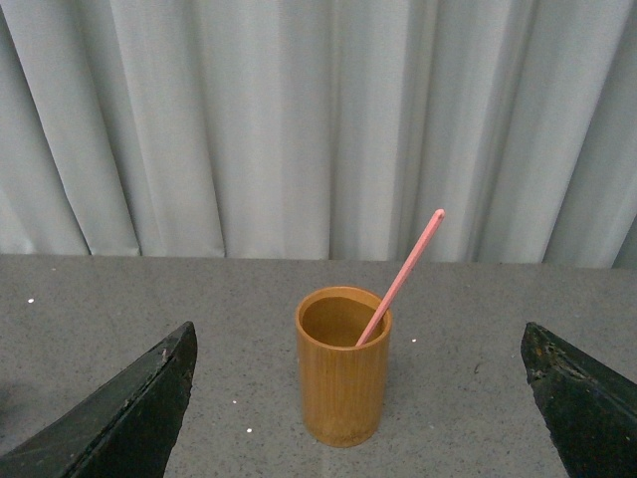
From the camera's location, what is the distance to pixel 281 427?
388 millimetres

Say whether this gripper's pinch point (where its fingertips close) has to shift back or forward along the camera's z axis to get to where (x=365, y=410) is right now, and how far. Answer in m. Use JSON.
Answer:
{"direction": "forward", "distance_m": 0.253}

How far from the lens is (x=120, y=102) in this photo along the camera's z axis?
1.796ft

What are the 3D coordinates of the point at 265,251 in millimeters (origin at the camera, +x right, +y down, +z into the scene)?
(-89, 13, 653)

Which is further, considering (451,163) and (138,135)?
(451,163)

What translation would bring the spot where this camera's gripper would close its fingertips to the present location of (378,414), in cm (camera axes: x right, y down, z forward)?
(5.0, 14.3, 28.0)

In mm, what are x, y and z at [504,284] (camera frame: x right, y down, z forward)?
(279, 61, 595)

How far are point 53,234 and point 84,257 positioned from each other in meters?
0.059

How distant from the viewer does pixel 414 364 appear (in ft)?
1.503

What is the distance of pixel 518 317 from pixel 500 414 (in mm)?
171

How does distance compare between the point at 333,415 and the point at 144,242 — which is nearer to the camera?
the point at 333,415

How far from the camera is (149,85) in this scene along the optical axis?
1.636ft

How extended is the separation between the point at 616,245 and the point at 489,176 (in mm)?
245

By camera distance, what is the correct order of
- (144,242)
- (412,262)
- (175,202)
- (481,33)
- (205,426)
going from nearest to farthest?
(412,262) → (205,426) → (481,33) → (175,202) → (144,242)

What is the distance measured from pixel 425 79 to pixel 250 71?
0.241 meters

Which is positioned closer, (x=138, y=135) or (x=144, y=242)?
(x=138, y=135)

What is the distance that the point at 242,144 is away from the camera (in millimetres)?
573

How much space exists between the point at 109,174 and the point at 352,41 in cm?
39.5

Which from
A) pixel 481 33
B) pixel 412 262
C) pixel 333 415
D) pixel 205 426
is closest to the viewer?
pixel 412 262

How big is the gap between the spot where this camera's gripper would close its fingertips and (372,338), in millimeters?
271

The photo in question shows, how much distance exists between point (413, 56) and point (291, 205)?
261 mm

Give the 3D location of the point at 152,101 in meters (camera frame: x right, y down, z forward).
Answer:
(-0.215, -0.184, 0.509)

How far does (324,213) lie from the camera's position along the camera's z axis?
624 millimetres

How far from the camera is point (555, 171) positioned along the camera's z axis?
22.89 inches

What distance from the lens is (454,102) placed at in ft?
1.839

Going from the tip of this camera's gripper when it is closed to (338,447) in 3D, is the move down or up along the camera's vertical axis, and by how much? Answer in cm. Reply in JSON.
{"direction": "down", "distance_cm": 16.9}

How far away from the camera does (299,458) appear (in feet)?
1.187
